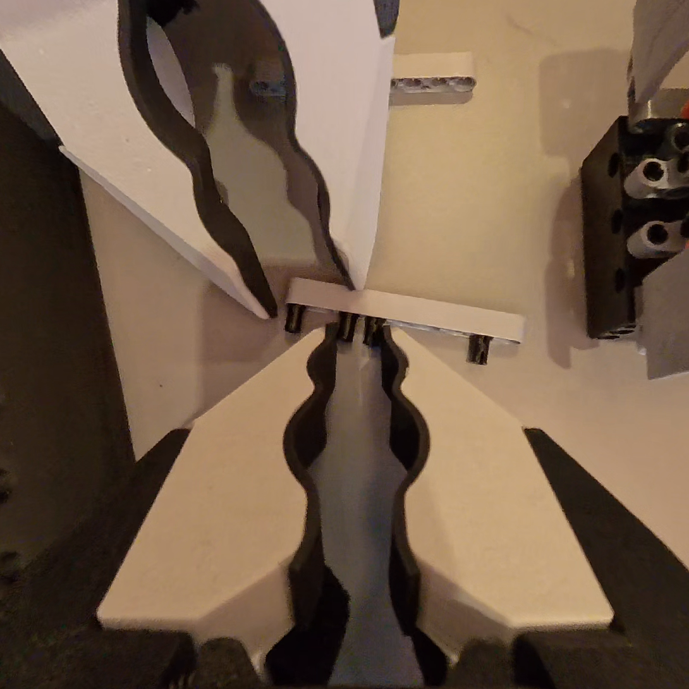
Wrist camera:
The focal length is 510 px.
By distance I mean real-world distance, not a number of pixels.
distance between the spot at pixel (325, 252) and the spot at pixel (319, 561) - 10.5 centimetres
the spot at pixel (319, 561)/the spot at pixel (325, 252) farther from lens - the spot at pixel (325, 252)
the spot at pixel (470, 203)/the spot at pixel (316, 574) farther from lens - the spot at pixel (470, 203)
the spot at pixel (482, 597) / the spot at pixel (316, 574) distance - 2.6 centimetres
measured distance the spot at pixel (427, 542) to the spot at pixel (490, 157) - 13.3 centimetres
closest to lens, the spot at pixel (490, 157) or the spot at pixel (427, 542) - the spot at pixel (427, 542)
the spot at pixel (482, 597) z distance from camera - 6.3 centimetres
